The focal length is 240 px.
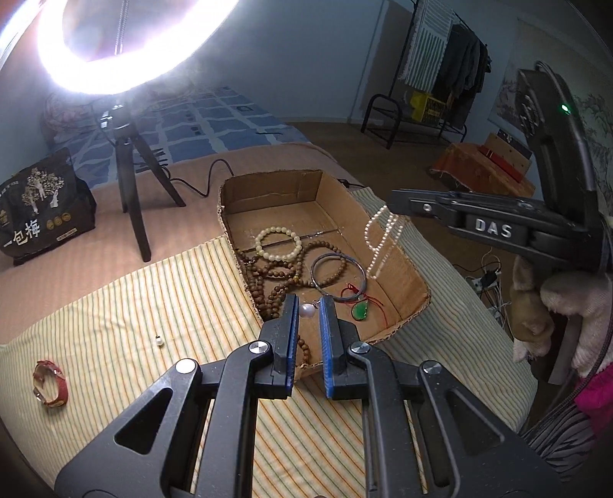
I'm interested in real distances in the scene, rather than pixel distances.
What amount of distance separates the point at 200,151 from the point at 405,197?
20.16 inches

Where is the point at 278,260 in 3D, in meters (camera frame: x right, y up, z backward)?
(-0.035, -0.022, -0.285)

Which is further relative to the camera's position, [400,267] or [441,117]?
[441,117]

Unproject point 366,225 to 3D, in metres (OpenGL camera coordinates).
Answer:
(0.079, 0.022, -0.307)

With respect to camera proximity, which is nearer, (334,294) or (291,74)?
(334,294)

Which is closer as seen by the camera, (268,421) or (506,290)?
(268,421)

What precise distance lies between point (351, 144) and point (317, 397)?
1630 mm

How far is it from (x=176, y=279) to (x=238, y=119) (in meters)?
0.66

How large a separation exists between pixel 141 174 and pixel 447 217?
20.36 inches

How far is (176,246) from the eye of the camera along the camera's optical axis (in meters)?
0.29

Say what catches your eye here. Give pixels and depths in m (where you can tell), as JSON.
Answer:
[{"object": "ring light tripod", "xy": [132, 191]}, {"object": "striped cloth", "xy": [134, 306], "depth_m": 0.211}, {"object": "pale bead bracelet", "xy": [277, 243]}, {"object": "pearl necklace", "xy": [381, 248]}, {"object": "loose bead", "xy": [159, 340], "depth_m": 0.195}, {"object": "pearl pendant", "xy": [307, 310]}]

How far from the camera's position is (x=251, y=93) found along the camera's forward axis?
134.2 centimetres

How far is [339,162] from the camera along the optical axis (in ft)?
4.27

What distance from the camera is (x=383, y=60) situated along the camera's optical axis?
1.56 m

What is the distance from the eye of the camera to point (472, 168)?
1.18 m

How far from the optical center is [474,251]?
0.97m

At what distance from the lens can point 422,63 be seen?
129.0 centimetres

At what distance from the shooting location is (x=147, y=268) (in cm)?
25.0
